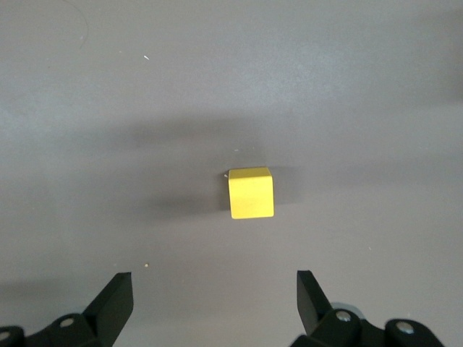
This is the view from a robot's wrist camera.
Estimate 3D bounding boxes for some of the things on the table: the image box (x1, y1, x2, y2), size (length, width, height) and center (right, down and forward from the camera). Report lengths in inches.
yellow cube: [229, 167, 274, 219]; [2.2, 2.0, 1.7]; [0.9, 0.8, 13.7] in

